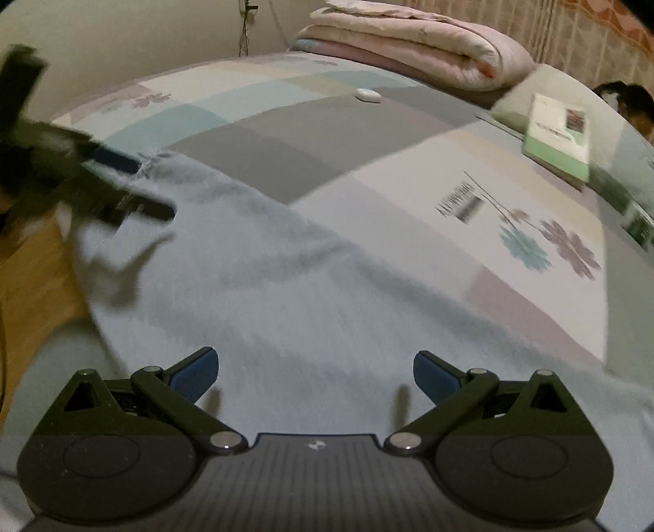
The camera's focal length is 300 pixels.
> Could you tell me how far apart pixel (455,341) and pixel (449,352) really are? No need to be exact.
The vector from pixel (455,341) to pixel (449,352) has a length of 1 cm.
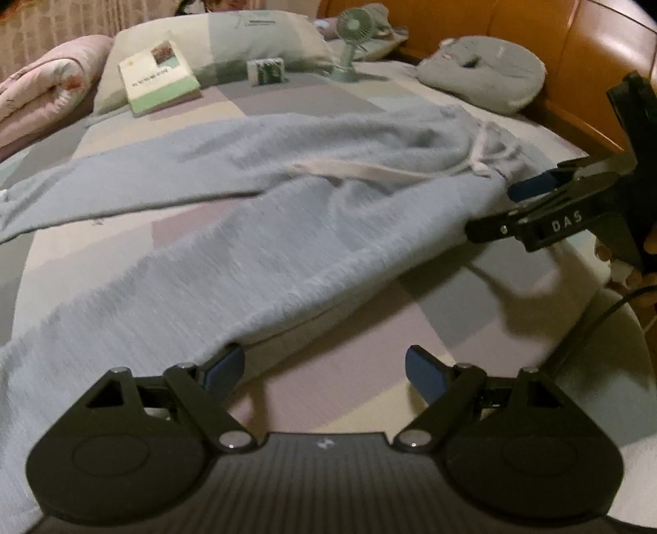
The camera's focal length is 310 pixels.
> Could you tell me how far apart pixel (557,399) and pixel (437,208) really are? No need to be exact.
The vector from pixel (557,399) to pixel (437,208) has a length of 18 cm.
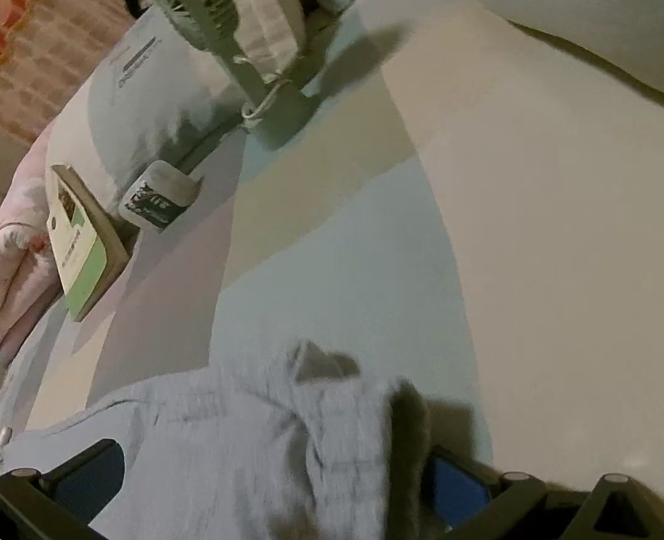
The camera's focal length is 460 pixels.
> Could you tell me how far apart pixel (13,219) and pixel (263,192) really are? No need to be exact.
The vector from pixel (13,219) to pixel (263,192) has a length of 82 cm.
